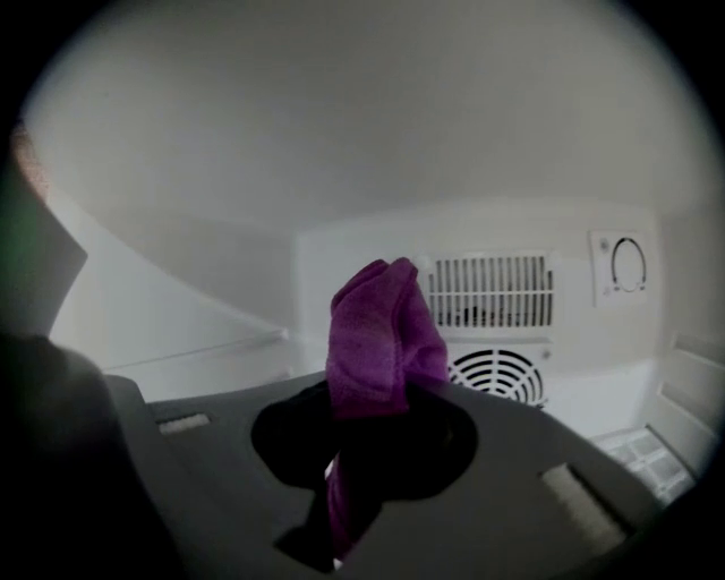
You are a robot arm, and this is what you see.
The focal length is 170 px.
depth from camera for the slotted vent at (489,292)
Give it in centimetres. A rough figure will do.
The slotted vent at (489,292) has a depth from the camera of 10 centimetres.
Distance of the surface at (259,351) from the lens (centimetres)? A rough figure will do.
The distance between the lens and the surface at (259,351) is 13 centimetres.
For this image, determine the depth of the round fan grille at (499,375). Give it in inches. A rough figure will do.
Looking through the camera, the round fan grille at (499,375) is about 3 inches away.
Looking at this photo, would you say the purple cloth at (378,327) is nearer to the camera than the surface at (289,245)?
yep
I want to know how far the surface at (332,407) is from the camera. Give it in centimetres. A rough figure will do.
The depth of the surface at (332,407) is 8 centimetres.
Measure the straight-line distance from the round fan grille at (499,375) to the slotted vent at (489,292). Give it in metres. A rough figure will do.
Straight-line distance, the round fan grille at (499,375) to the slotted vent at (489,292): 0.05 metres.
